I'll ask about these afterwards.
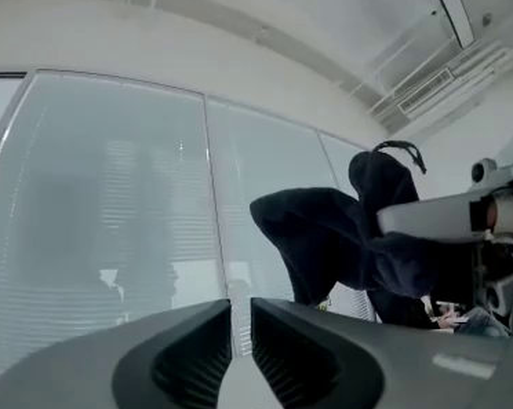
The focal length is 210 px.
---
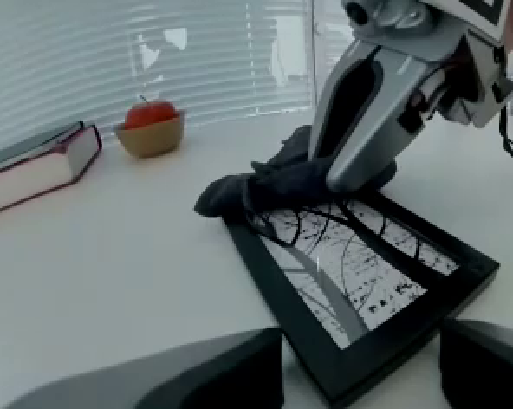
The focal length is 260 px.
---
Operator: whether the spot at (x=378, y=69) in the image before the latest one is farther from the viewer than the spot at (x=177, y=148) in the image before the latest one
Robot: Yes.
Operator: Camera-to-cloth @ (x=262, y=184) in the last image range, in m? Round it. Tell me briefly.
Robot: Close to 0.2m.
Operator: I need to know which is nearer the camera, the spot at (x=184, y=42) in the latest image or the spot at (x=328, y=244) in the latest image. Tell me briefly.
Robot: Looks like the spot at (x=328, y=244) in the latest image.
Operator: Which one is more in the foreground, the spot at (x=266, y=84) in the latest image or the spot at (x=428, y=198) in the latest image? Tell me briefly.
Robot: The spot at (x=428, y=198) in the latest image is nearer.
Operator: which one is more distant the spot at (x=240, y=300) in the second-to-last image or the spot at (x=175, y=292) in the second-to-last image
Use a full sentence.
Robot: It would be the spot at (x=240, y=300) in the second-to-last image.
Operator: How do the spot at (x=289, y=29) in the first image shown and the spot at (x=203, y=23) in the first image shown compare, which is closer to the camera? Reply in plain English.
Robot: Looks like the spot at (x=203, y=23) in the first image shown.
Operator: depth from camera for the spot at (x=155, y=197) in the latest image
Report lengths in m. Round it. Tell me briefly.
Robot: The depth is 0.3m.
